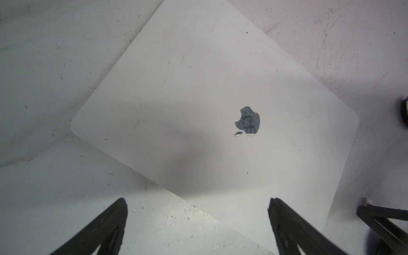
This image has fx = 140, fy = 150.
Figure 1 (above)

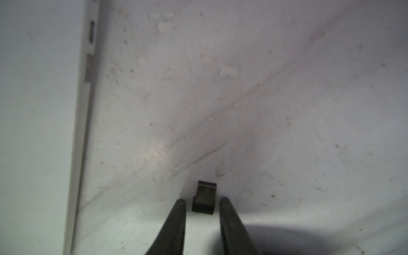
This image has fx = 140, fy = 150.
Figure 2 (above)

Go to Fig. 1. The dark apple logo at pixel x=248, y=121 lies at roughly 0.17 m from the camera.
